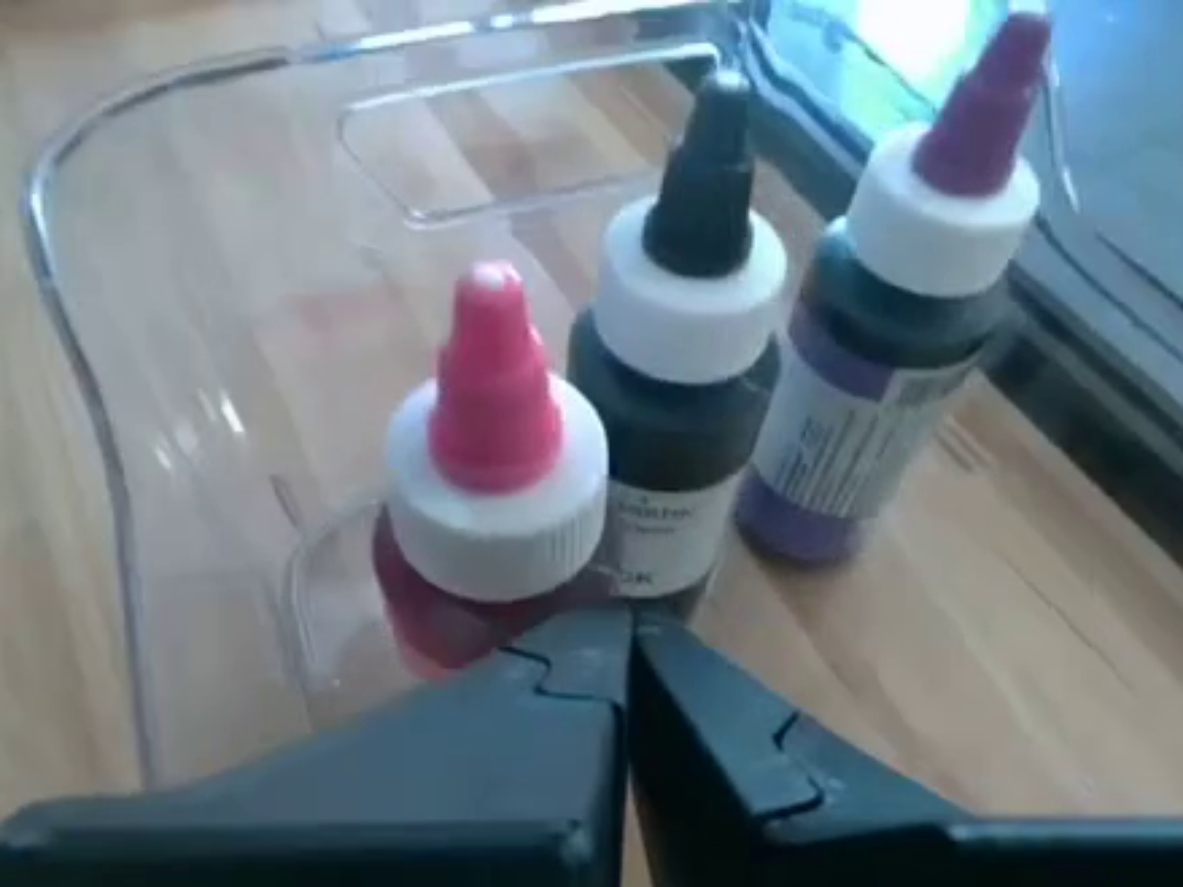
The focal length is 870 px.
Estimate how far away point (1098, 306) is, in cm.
24.5
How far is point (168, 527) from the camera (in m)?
0.211
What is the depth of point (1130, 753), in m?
0.184
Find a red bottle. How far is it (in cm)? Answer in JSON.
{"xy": [489, 529], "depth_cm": 10.1}
